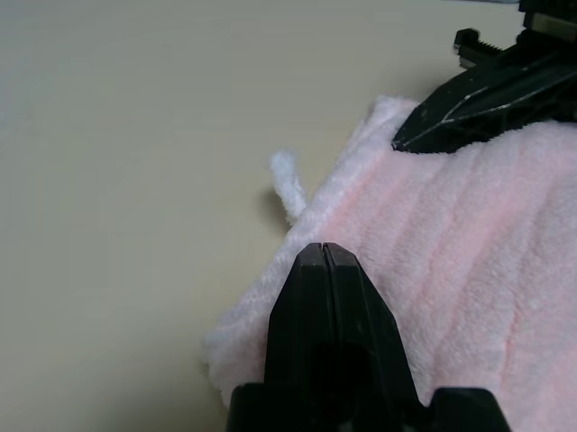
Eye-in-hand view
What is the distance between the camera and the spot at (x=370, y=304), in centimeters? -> Roughly 8.6 centimeters.
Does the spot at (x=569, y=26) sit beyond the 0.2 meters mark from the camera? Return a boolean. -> false
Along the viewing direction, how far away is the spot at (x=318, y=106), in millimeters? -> The depth is 211 millimeters.
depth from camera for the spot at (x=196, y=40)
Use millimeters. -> Roughly 283 millimeters from the viewpoint.
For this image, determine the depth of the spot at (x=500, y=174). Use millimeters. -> Maybe 124 millimeters.
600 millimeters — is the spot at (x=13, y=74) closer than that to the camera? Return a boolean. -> true
